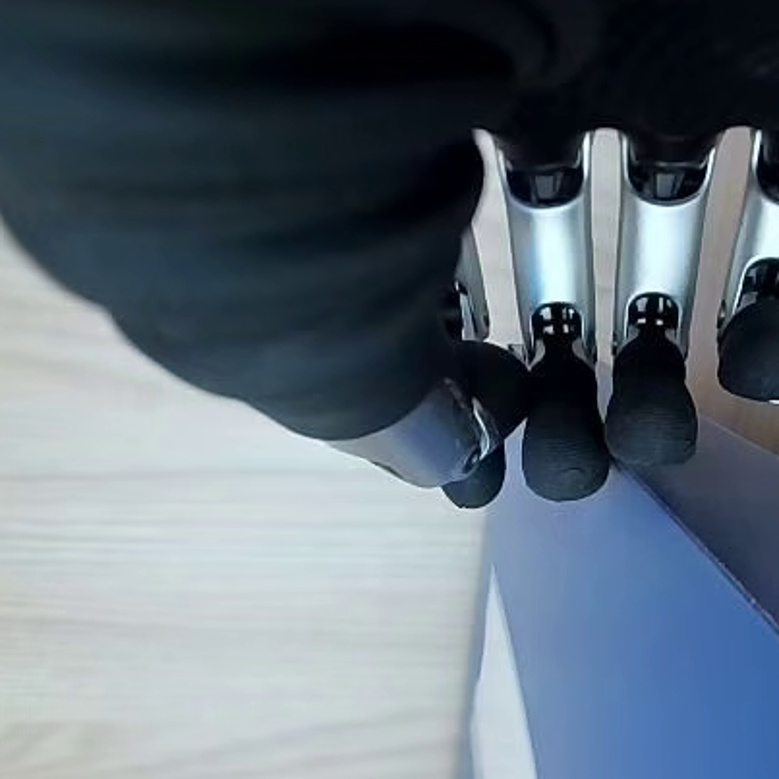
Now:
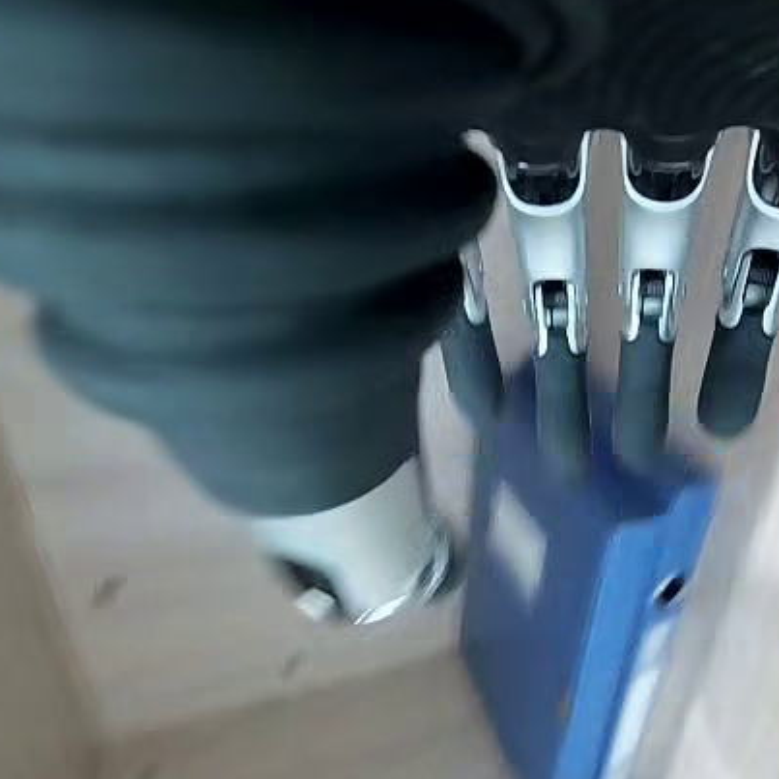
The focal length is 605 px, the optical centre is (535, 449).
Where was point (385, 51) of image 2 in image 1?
on the gripper
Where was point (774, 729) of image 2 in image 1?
out of view
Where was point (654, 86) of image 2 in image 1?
on the gripper
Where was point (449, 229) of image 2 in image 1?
on the gripper
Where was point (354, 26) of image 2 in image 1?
on the gripper
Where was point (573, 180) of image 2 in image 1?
on the gripper
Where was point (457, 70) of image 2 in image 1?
on the gripper
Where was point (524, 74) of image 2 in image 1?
on the gripper
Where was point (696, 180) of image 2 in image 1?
on the gripper
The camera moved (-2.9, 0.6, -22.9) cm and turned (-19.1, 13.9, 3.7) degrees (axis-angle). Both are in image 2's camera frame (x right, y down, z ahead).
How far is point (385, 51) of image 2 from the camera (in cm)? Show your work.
Same point in image 1: it moves with the camera, so can't triangulate
Estimated depth ≈ 4.3 cm
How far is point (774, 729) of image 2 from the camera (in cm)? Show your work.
Same point in image 1: out of view, so can't triangulate
Estimated depth ≈ 36.7 cm
